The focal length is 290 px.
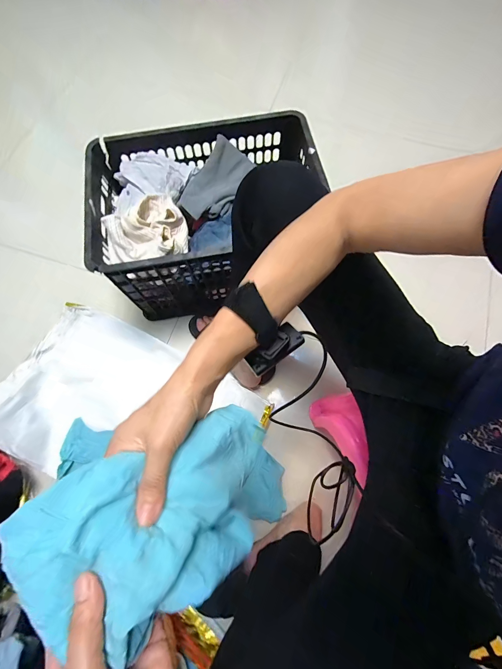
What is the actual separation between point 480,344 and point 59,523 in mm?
515

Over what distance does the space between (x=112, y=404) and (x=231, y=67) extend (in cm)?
191.1

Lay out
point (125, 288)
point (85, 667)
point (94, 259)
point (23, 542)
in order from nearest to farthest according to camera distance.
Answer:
point (85, 667)
point (23, 542)
point (94, 259)
point (125, 288)

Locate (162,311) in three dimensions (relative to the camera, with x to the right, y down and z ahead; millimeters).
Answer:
(-227, -60, 737)

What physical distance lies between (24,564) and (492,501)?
0.329 metres

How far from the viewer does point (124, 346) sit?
737mm

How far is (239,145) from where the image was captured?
0.697 m

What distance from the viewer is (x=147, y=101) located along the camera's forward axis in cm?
185.5

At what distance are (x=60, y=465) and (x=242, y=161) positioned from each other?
0.823m

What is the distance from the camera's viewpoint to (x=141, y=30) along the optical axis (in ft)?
4.953

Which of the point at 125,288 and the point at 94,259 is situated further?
the point at 125,288

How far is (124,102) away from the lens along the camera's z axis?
187.2 centimetres

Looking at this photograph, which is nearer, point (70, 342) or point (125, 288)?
point (125, 288)

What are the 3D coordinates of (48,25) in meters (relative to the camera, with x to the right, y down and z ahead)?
(-1.086, -1.656, 1.534)

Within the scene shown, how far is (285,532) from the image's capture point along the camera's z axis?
0.532m

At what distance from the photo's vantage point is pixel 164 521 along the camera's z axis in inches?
8.81

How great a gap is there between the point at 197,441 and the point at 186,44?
2.094 metres

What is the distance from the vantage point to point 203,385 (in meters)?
0.265

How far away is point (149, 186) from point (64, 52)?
1.827 meters

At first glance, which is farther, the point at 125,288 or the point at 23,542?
the point at 125,288

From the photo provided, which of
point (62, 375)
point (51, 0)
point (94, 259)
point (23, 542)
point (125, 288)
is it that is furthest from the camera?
point (51, 0)

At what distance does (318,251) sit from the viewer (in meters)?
0.276

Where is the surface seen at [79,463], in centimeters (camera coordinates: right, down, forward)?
(-38.6, 29.1, 64.5)
